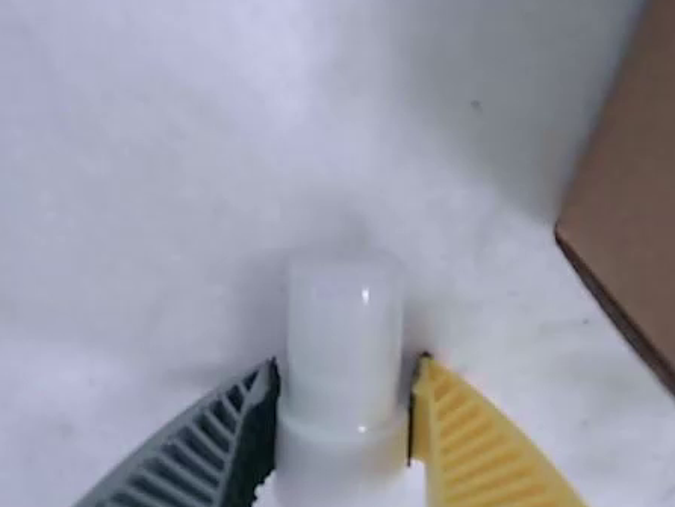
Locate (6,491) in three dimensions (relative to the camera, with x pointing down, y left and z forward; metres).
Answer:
(0.047, 0.065, 0.133)

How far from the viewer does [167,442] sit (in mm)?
102

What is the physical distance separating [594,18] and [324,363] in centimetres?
6.8

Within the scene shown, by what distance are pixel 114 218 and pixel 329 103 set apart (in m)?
0.041

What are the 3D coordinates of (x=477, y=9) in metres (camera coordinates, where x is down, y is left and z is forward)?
(-0.037, -0.021, 0.104)

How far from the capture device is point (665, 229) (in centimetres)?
8.4

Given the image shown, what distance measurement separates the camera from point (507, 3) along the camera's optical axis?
0.104 meters

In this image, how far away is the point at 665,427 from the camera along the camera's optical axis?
0.130 meters

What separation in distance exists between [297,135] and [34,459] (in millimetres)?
81

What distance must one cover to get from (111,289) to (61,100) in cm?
3.2

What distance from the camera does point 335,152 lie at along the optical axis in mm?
111

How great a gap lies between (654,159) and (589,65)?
0.023 meters

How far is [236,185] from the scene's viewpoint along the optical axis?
11.3cm

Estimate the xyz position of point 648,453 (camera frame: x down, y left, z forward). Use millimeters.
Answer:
(38, -60, 131)

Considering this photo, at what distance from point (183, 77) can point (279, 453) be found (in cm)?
6.4

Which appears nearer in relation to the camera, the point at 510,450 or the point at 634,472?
the point at 510,450

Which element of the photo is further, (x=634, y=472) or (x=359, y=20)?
(x=634, y=472)

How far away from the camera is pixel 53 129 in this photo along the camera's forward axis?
0.360ft

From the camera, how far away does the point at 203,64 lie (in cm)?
10.6

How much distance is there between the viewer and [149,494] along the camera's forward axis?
0.300 feet
